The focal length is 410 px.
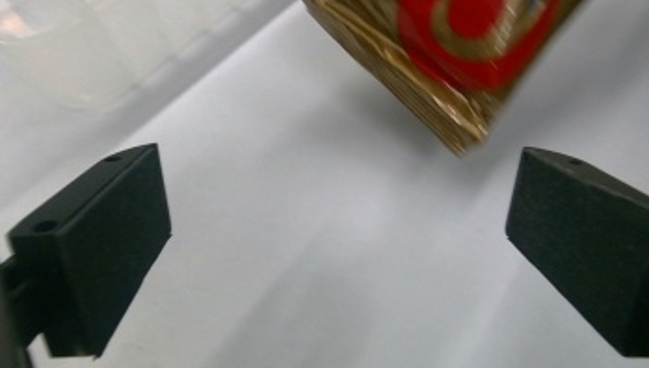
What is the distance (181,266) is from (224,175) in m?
0.042

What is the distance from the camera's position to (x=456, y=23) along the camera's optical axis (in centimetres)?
12.5

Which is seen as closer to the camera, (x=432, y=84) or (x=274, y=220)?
(x=432, y=84)

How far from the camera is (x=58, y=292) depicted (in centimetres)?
6.5

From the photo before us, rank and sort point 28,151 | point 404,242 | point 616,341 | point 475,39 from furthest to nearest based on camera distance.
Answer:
point 28,151
point 404,242
point 475,39
point 616,341

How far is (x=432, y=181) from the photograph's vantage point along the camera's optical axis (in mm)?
166

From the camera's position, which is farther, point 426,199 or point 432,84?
point 426,199

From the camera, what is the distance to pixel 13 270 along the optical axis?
2.51 inches

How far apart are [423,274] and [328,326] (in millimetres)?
38

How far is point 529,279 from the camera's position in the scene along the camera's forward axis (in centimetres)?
14.4

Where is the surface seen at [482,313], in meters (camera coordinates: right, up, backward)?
(0.053, -0.044, -0.139)

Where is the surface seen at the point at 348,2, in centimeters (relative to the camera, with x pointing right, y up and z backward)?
(0.8, 6.3, -13.8)

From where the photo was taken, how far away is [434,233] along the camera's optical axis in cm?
15.5

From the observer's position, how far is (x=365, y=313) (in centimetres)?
14.0

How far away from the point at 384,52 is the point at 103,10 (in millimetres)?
118

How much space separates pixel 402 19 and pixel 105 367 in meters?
0.152

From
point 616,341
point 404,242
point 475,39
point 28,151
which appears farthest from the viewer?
point 28,151

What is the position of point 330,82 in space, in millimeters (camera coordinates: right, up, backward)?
(3, 50, -198)

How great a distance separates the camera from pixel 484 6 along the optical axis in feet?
0.401

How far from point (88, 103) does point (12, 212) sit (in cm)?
5.9

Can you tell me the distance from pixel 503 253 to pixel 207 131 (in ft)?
0.440

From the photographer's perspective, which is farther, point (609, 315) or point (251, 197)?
point (251, 197)

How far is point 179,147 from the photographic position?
0.592 feet
